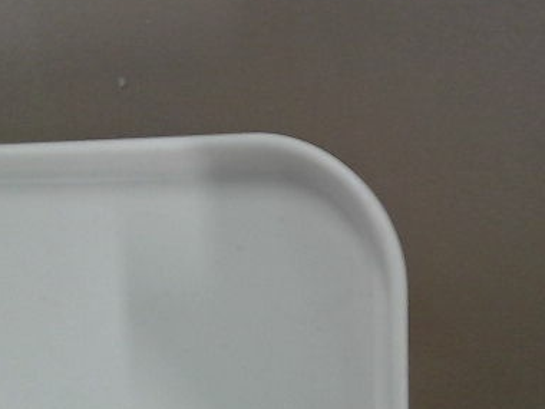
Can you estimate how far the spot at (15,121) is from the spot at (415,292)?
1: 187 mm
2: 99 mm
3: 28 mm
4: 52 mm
1
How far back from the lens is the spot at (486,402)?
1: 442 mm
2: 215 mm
2
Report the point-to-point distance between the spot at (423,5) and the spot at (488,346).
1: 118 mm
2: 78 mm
1
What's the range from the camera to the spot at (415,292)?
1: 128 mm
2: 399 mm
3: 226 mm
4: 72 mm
3
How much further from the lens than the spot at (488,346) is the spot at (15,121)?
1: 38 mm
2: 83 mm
2
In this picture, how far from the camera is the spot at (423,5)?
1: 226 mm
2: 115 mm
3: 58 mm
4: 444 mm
1
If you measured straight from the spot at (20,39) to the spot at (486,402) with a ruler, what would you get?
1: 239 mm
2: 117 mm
1
